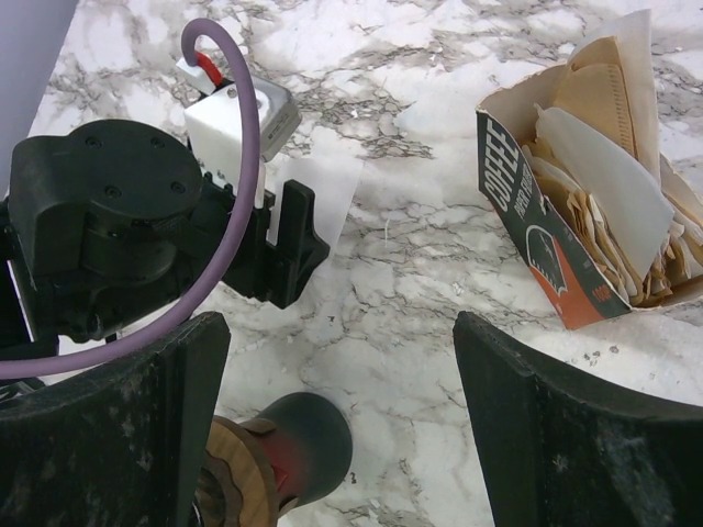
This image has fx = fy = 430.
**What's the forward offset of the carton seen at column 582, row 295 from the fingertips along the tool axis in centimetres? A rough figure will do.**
6 cm

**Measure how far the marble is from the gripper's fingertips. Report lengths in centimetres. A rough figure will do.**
33 cm

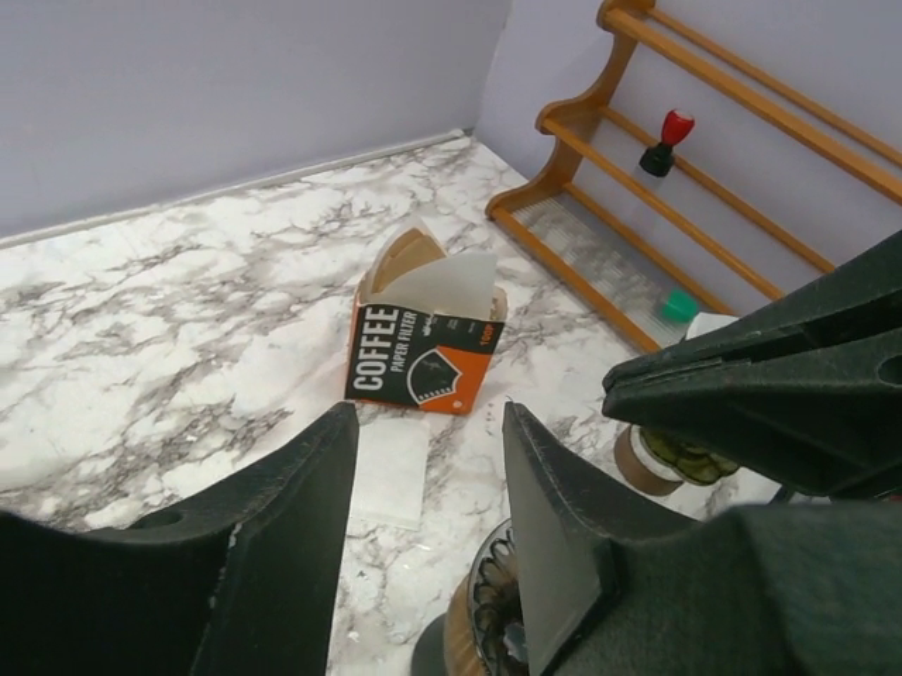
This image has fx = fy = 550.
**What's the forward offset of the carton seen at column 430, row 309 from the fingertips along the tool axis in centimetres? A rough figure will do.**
27 cm

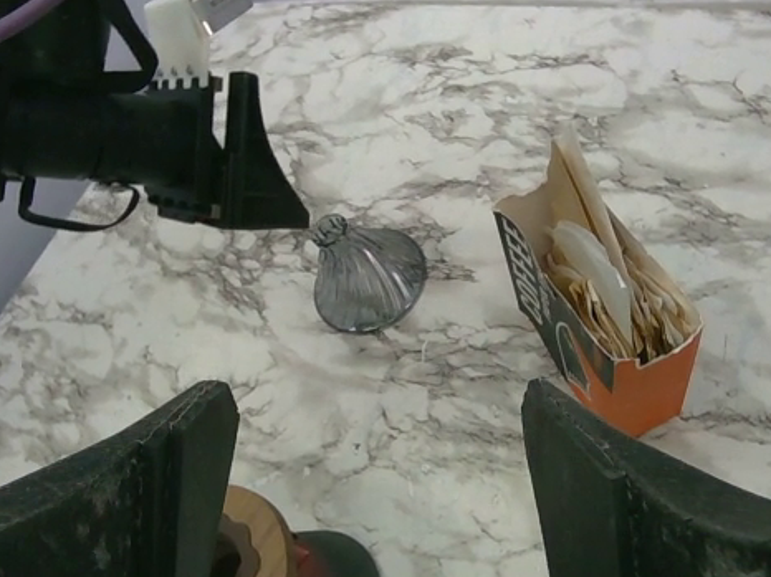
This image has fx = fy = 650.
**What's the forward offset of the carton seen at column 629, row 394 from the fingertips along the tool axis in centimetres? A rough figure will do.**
12 cm

